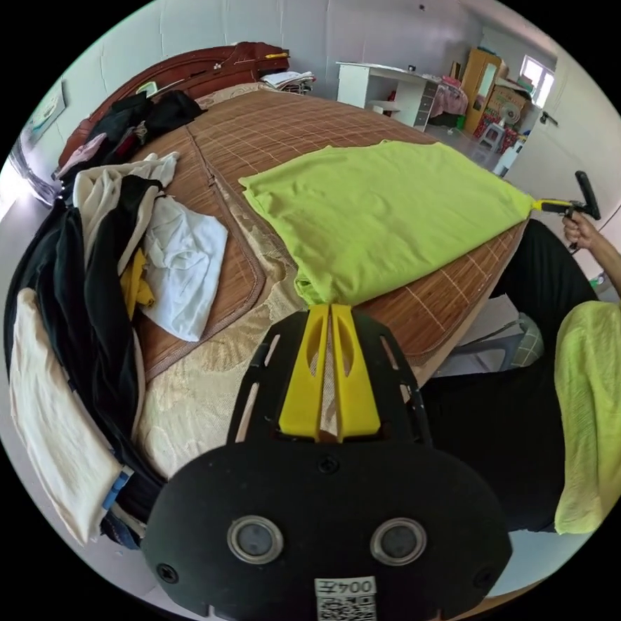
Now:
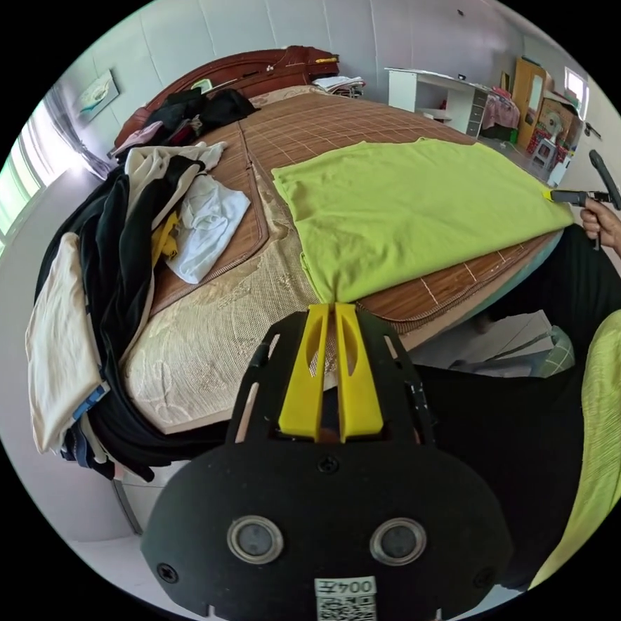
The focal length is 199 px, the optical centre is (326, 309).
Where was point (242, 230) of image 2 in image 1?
[229, 268]
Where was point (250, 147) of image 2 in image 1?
[207, 157]
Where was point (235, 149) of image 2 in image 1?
[190, 159]
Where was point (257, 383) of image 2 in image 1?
on the gripper
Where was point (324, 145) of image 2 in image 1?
[290, 154]
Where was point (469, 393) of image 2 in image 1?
[470, 394]
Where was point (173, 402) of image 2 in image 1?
hidden
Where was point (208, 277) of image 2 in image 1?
[209, 333]
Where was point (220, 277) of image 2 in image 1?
[224, 333]
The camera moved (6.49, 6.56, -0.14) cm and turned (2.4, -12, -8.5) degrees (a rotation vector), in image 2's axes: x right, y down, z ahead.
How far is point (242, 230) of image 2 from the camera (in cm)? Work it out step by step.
In image 1: (229, 268)
Lens distortion: too large to triangulate
Depth ≈ 29.9 cm
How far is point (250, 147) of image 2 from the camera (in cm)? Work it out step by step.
In image 1: (207, 157)
Lens distortion: too large to triangulate
Depth ≈ 51.9 cm
